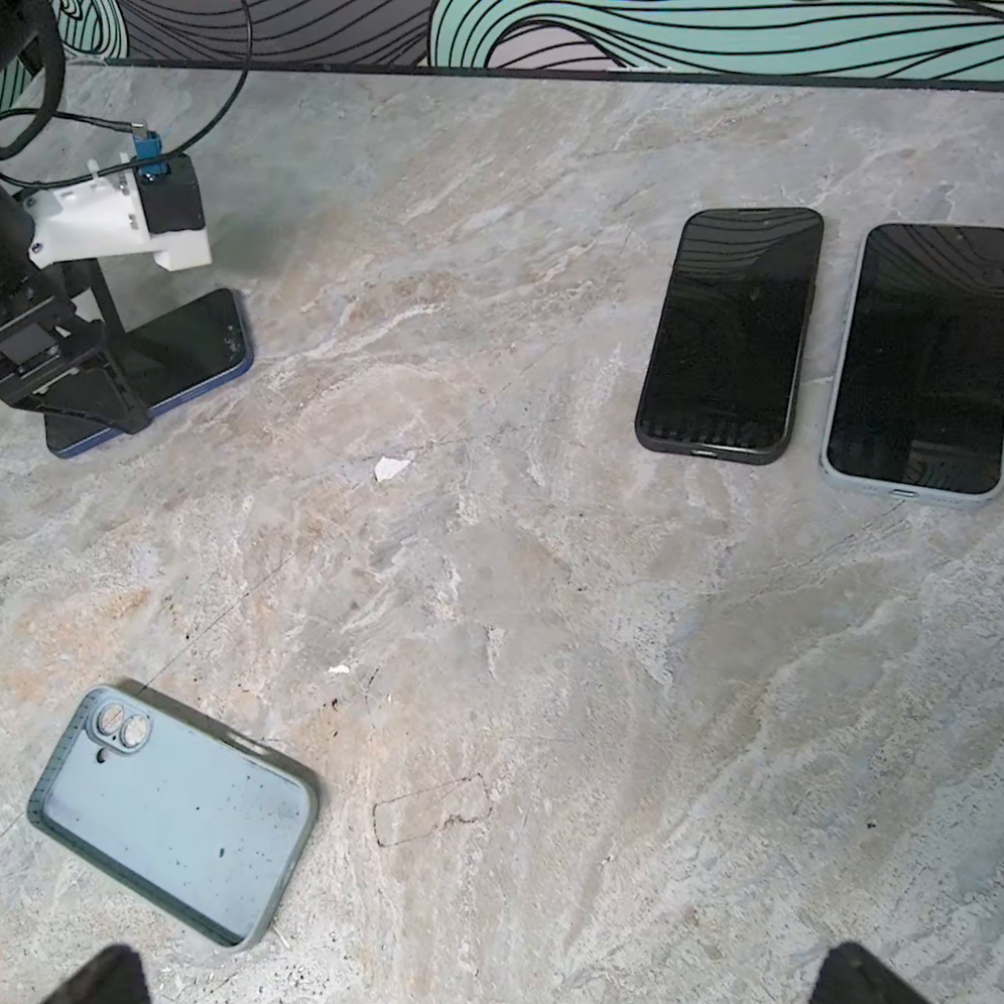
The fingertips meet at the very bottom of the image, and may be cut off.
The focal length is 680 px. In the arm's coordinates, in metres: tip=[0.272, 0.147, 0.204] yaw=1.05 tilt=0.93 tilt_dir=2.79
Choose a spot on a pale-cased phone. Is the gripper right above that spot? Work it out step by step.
Pale-cased phone: pixel (922, 356)
Going straight down, the gripper lands at: (578, 958)
Offset right in the picture ~ 0.180 m
Offset up in the picture ~ 0.241 m
Picture right, in the arm's axes = (cos(yaw), sin(yaw)) = (cos(1.05), sin(1.05)) = (0.498, 0.867)
Picture up, in the arm's axes = (-sin(yaw), cos(yaw)) = (-0.867, 0.498)
Move = offset right * picture right + offset up * picture up = 0.180 * (0.498, 0.867) + 0.241 * (-0.867, 0.498) = (-0.119, 0.276) m
New position = tip + move = (0.272, 0.147) + (-0.119, 0.276) = (0.153, 0.423) m
Length of the move = sqrt((-0.119)**2 + 0.276**2) = 0.301 m
Lined up (within 0.02 m)? 0.301 >= 0.02, so no
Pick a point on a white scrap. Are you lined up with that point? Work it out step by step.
White scrap: pixel (390, 467)
Going straight down, the gripper lands at: (578, 958)
Offset right in the picture ~ -0.090 m
Offset up in the picture ~ 0.235 m
Picture right, in the arm's axes = (cos(yaw), sin(yaw)) = (cos(1.05), sin(1.05)) = (0.498, 0.867)
Picture up, in the arm's axes = (-sin(yaw), cos(yaw)) = (-0.867, 0.498)
Move = offset right * picture right + offset up * picture up = -0.090 * (0.498, 0.867) + 0.235 * (-0.867, 0.498) = (-0.249, 0.039) m
New position = tip + move = (0.272, 0.147) + (-0.249, 0.039) = (0.023, 0.186) m
Length of the move = sqrt((-0.249)**2 + 0.039**2) = 0.252 m
Lined up (within 0.02 m)? 0.252 >= 0.02, so no
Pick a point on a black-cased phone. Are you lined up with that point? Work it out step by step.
Black-cased phone: pixel (731, 334)
Going straight down, the gripper lands at: (578, 958)
Offset right in the picture ~ 0.099 m
Offset up in the picture ~ 0.274 m
Picture right, in the arm's axes = (cos(yaw), sin(yaw)) = (cos(1.05), sin(1.05)) = (0.498, 0.867)
Picture up, in the arm's axes = (-sin(yaw), cos(yaw)) = (-0.867, 0.498)
Move = offset right * picture right + offset up * picture up = 0.099 * (0.498, 0.867) + 0.274 * (-0.867, 0.498) = (-0.188, 0.222) m
New position = tip + move = (0.272, 0.147) + (-0.188, 0.222) = (0.084, 0.369) m
Length of the move = sqrt((-0.188)**2 + 0.222**2) = 0.291 m
Lined up (within 0.02 m)? 0.291 >= 0.02, so no
